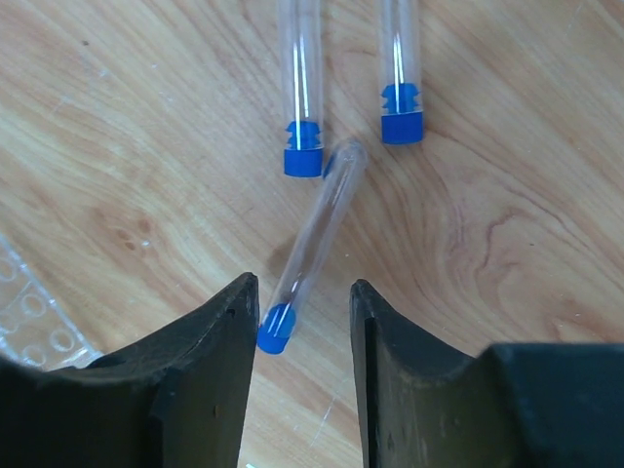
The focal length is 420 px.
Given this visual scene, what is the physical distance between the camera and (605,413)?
0.031 meters

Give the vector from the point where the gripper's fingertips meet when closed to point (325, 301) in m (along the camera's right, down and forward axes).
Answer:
(0.008, 0.009, 0.012)

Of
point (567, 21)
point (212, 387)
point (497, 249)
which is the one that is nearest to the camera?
point (212, 387)

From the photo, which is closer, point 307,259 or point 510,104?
point 510,104

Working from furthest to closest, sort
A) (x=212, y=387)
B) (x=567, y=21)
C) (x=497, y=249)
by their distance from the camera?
1. (x=497, y=249)
2. (x=567, y=21)
3. (x=212, y=387)

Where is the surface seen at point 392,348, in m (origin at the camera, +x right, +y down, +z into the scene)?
(0.015, 0.022, 0.080)

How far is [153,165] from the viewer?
15.4cm

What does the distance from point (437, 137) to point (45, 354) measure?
0.193 m

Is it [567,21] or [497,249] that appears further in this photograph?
[497,249]

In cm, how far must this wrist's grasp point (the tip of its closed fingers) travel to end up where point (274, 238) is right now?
2.0

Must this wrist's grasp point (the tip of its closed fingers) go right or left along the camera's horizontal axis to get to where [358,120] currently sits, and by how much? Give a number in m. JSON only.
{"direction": "right", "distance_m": 0.018}

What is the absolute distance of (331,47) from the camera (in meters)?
0.130

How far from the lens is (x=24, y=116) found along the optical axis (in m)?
0.156

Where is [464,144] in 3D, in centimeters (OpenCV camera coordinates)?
(4.9, -2.9, 13.4)

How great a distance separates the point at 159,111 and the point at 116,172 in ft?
0.098

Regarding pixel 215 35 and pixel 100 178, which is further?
pixel 100 178

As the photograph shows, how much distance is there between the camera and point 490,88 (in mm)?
127

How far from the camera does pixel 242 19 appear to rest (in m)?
0.132

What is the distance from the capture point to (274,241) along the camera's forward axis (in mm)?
156

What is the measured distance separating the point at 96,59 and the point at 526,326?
0.180 metres

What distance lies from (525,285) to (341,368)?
0.077 meters

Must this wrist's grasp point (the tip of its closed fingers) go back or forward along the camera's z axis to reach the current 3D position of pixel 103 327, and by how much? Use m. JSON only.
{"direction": "forward", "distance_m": 0.034}

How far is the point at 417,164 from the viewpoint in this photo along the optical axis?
13.9 cm

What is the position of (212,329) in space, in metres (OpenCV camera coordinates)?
(-0.022, 0.021, 0.093)

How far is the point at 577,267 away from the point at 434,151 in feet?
0.211

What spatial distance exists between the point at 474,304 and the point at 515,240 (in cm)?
2.8

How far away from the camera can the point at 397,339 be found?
0.086 meters
